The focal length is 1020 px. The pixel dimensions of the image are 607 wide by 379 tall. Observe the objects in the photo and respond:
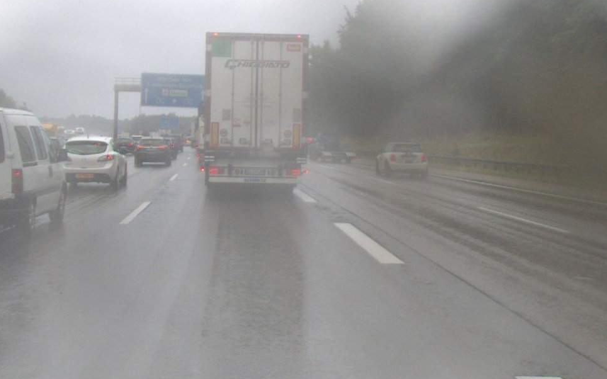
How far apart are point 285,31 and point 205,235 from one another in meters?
5.25

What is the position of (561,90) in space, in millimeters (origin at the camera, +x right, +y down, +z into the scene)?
(17539, -6455, 69893)

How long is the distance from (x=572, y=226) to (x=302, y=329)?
8958 mm

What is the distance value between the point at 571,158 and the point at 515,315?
3860 centimetres

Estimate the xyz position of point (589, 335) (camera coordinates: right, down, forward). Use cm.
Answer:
(221, 108, 805)

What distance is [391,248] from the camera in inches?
559

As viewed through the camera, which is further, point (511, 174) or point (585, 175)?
point (511, 174)

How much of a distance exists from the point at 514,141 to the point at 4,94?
155 ft

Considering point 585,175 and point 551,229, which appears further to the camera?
point 585,175

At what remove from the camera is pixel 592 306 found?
31.5 feet

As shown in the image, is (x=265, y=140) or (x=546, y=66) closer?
(x=265, y=140)

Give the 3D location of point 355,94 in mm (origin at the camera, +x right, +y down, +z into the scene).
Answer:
(1301, -2274, 25443)

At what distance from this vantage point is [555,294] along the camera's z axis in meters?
10.3

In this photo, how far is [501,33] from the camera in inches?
2915

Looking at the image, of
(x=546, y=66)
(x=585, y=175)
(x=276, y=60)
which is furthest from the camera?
(x=546, y=66)

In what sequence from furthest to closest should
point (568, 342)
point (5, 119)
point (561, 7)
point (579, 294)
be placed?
point (561, 7), point (5, 119), point (579, 294), point (568, 342)

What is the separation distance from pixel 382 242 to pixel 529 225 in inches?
176

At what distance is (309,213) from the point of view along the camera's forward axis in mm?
25492

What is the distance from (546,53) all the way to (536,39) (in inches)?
143

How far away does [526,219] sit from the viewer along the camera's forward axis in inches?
801

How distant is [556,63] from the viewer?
69.1m

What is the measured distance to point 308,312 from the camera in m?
25.6

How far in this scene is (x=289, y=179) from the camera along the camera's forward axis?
25502 mm
